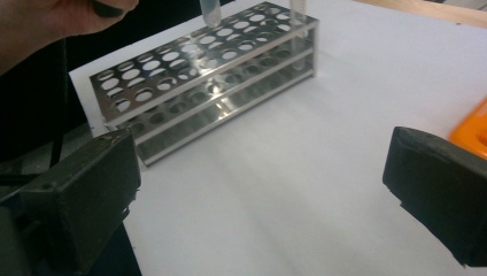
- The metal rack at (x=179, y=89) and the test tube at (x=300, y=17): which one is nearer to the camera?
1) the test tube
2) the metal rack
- 2
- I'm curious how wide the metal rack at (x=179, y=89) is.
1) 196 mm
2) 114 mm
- 2
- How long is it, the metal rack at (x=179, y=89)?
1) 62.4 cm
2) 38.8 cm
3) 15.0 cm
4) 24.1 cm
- 4
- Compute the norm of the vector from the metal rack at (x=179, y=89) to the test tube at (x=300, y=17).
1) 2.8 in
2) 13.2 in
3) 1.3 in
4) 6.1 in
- 4
